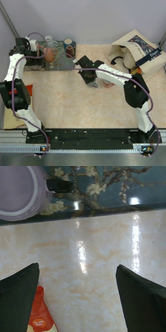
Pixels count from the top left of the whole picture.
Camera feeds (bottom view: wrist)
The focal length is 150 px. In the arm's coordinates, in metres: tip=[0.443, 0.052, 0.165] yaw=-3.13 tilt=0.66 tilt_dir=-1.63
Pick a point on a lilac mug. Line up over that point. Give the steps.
Lilac mug: at (8, 190)
Where the gripper would land: (72, 243)
Offset right in the picture ~ -0.076 m
Offset up in the picture ~ 0.080 m
Picture right, in the arm's axes = (cos(yaw), sin(yaw)) = (cos(-3.13), sin(-3.13)) = (-1.000, -0.012)
Picture up, in the arm's axes = (-sin(yaw), cos(yaw)) = (0.012, -1.000)
Move = offset right * picture right + offset up * picture up = -0.076 * (-1.000, -0.012) + 0.080 * (0.012, -1.000) = (0.077, -0.079) m
New position = tip + move = (0.443, 0.052) + (0.077, -0.079) = (0.520, -0.027) m
Length of the move = sqrt(0.077**2 + (-0.079)**2) = 0.110 m
Lined up before the move (within 0.02 m)? 0.110 >= 0.02, so no
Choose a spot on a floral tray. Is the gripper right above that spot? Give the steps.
Floral tray: at (141, 190)
Where the gripper would land: (72, 243)
Offset right in the picture ~ 0.123 m
Offset up in the picture ~ 0.097 m
Picture right, in the arm's axes = (cos(yaw), sin(yaw)) = (cos(-3.13), sin(-3.13)) = (-1.000, -0.012)
Picture up, in the arm's axes = (-sin(yaw), cos(yaw)) = (0.012, -1.000)
Move = offset right * picture right + offset up * picture up = 0.123 * (-1.000, -0.012) + 0.097 * (0.012, -1.000) = (-0.122, -0.098) m
New position = tip + move = (0.443, 0.052) + (-0.122, -0.098) = (0.321, -0.046) m
Length of the move = sqrt((-0.122)**2 + (-0.098)**2) = 0.156 m
Lined up (within 0.02 m)? 0.156 >= 0.02, so no
